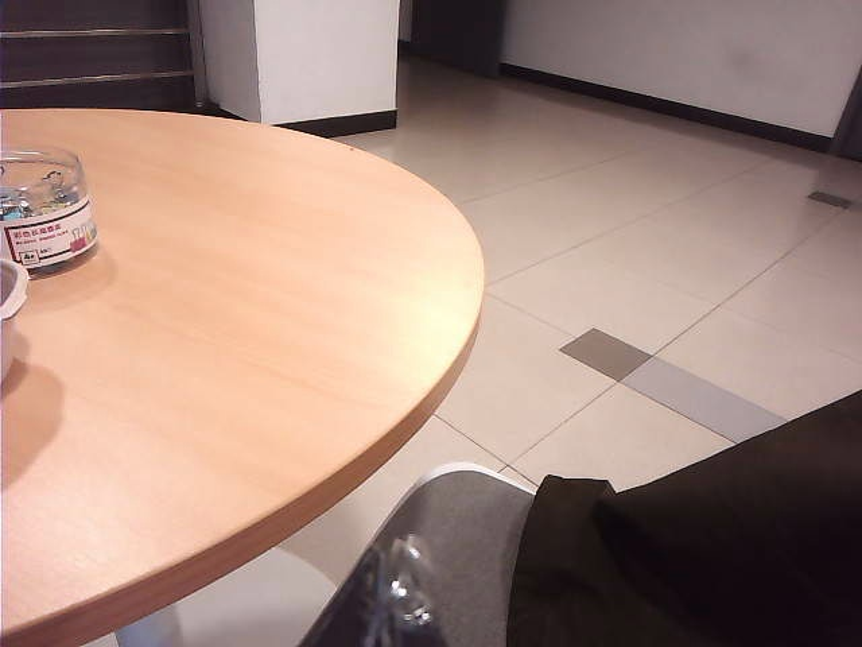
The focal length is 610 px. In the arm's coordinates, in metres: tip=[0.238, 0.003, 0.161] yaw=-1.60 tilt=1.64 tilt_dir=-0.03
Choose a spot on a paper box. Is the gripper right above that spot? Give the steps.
Paper box: at (7, 317)
Where the gripper would land: below the image
Gap right in the image ~ -0.207 m
Gap up in the image ~ 0.198 m
Image right, in the arm's axes = (cos(yaw), sin(yaw)) = (cos(-1.60), sin(-1.60)) = (-0.029, -1.000)
Image up, in the arm's axes = (-sin(yaw), cos(yaw)) = (1.000, -0.029)
Move = gap right * image right + gap up * image up = -0.207 * (-0.029, -1.000) + 0.198 * (1.000, -0.029) = (0.204, 0.201) m
Goal = tip + move = (0.238, 0.003) + (0.204, 0.201) = (0.442, 0.204) m
Length of the move = sqrt(0.204**2 + 0.201**2) = 0.286 m
Lined up (within 0.02 m)? 0.286 >= 0.02, so no
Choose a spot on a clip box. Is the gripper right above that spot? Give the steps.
Clip box: at (43, 208)
Where the gripper would land: below the image
Gap right in the image ~ -0.268 m
Gap up in the image ~ 0.338 m
Image right, in the arm's axes = (cos(yaw), sin(yaw)) = (cos(-1.60), sin(-1.60)) = (-0.029, -1.000)
Image up, in the arm's axes = (-sin(yaw), cos(yaw)) = (1.000, -0.029)
Move = gap right * image right + gap up * image up = -0.268 * (-0.029, -1.000) + 0.338 * (1.000, -0.029) = (0.346, 0.258) m
Goal = tip + move = (0.238, 0.003) + (0.346, 0.258) = (0.584, 0.261) m
Length of the move = sqrt(0.346**2 + 0.258**2) = 0.432 m
Lined up (within 0.02 m)? 0.432 >= 0.02, so no
